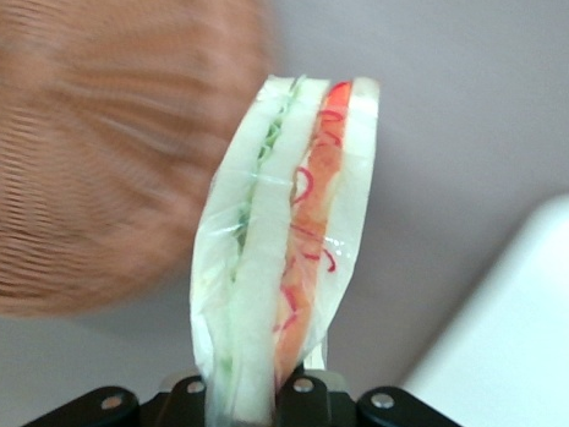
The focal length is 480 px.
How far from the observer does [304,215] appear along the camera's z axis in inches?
5.26

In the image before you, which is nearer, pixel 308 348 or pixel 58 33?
pixel 308 348

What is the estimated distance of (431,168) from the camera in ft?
0.97

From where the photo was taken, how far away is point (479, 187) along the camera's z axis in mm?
296

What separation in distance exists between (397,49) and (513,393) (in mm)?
245

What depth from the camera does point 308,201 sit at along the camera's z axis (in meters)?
0.14

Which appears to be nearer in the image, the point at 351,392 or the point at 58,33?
the point at 58,33

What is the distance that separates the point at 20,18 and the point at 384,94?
22.8cm

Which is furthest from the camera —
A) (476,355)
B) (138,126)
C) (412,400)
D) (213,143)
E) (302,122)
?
(476,355)

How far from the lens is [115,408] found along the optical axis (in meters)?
0.11

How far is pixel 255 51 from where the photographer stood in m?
0.24

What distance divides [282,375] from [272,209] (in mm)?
44

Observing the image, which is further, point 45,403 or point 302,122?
point 45,403

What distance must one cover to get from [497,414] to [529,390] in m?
0.03

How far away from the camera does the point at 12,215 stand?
12.62 inches

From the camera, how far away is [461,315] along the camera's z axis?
1.037 ft

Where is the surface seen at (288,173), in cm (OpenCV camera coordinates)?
(0.1, -1.2, 14.0)

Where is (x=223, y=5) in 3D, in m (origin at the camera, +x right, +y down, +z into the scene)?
(-0.032, -0.108, 0.244)

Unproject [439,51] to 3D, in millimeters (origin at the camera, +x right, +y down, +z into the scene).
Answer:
(94, -97, 278)

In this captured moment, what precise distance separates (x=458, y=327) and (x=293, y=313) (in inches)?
9.13

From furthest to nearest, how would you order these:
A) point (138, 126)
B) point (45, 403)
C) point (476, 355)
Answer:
1. point (45, 403)
2. point (476, 355)
3. point (138, 126)

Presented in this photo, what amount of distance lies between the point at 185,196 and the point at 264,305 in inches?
6.63

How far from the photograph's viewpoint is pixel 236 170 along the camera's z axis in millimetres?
143
